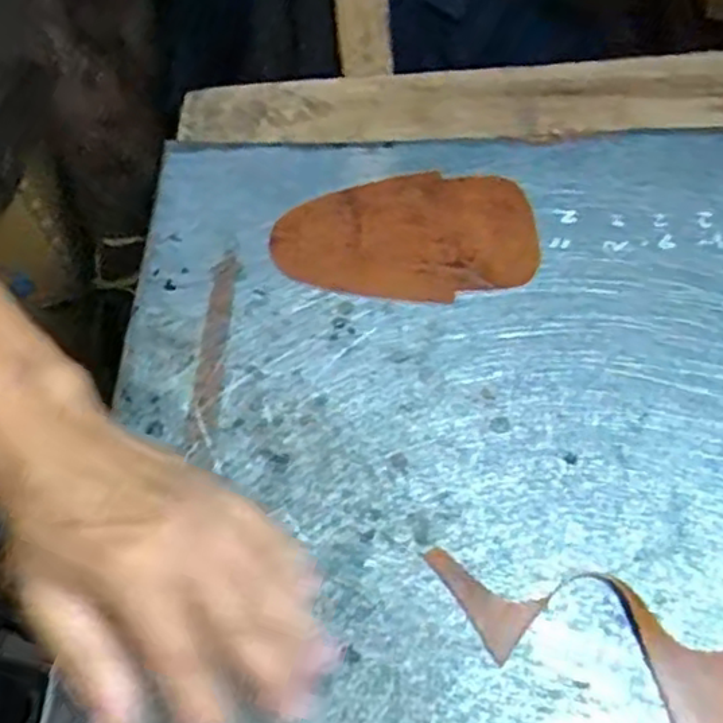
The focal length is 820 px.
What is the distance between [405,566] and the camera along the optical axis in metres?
0.40

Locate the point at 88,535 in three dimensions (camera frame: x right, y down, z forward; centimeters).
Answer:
(-10.4, 6.6, 31.7)

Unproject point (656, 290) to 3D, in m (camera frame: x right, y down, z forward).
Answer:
(0.175, -0.043, 0.489)

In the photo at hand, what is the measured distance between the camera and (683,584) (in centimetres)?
39.0

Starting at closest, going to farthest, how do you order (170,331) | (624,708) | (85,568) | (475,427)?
(85,568), (624,708), (475,427), (170,331)

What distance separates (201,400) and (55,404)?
4.72 inches

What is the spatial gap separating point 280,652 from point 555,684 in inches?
4.85

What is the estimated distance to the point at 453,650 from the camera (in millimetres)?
381

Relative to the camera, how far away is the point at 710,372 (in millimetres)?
454

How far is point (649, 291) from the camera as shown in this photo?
489 millimetres

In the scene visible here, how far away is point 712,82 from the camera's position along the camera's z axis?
58.0cm

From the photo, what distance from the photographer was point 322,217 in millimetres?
536

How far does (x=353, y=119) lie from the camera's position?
60.0cm

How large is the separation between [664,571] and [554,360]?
12.6cm

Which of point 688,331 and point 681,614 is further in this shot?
point 688,331

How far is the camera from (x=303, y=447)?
1.465ft

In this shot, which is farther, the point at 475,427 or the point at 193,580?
the point at 475,427

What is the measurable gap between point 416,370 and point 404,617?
13.8 centimetres

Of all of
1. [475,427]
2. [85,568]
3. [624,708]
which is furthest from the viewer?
[475,427]

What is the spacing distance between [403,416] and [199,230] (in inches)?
7.56

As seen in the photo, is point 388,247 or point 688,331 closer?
point 688,331

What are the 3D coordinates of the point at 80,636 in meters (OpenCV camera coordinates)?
(-0.109, 0.106, 0.324)

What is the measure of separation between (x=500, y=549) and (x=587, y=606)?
46 mm
